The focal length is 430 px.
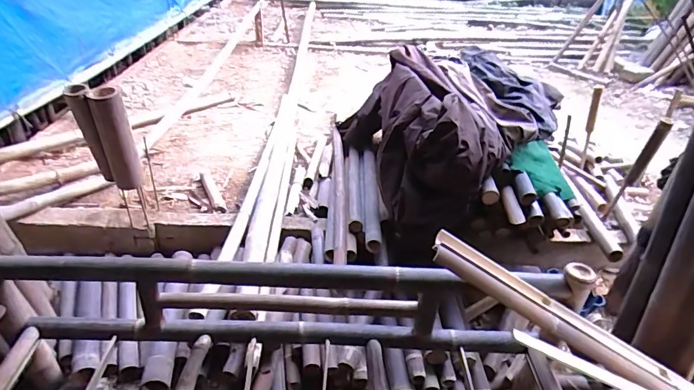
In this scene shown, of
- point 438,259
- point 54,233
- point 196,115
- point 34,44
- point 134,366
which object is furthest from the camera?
point 196,115

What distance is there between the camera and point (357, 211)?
186.1cm

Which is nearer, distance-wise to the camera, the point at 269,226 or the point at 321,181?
the point at 269,226

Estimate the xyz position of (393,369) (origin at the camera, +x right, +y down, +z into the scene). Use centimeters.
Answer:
(15.4, 58.1, 144.5)

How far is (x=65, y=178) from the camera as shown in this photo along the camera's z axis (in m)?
2.104

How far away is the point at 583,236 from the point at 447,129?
0.970m

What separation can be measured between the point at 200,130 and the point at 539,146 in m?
1.841

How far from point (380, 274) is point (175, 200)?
49.53 inches

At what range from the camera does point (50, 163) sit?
2214 mm

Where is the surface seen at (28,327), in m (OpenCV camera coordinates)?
(-0.905, 0.378, 1.234)

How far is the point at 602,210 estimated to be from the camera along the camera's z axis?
2.089 meters

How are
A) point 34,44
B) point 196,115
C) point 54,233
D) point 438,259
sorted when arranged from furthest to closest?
point 196,115, point 34,44, point 54,233, point 438,259

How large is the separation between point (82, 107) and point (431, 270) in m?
1.239

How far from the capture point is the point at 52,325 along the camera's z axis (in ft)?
4.115

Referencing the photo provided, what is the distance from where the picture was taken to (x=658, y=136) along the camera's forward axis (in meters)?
1.826

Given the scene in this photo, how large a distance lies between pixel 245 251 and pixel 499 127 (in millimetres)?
1124

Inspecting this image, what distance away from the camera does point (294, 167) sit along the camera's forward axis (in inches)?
92.59

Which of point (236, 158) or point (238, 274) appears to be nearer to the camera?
point (238, 274)

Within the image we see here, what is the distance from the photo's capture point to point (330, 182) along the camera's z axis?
2236mm

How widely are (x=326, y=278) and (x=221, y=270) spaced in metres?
0.283

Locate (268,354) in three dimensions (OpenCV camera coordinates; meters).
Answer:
(-0.257, 0.524, 1.422)

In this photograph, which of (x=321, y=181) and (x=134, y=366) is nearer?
(x=134, y=366)

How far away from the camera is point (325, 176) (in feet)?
7.575
